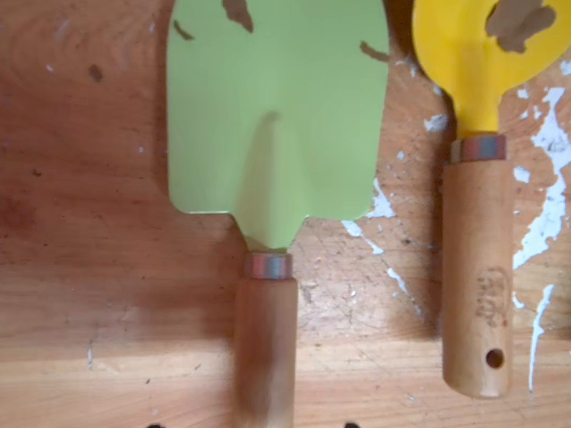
As the image shows it, is the pale-green metal hand trowel at pixel [277, 99] left or right of the wooden handle at pixel [477, 253]? left
Which way in the image, up or down, should the robot move the pale-green metal hand trowel at pixel [277, 99] to put it at the wooden handle at pixel [477, 253]? down
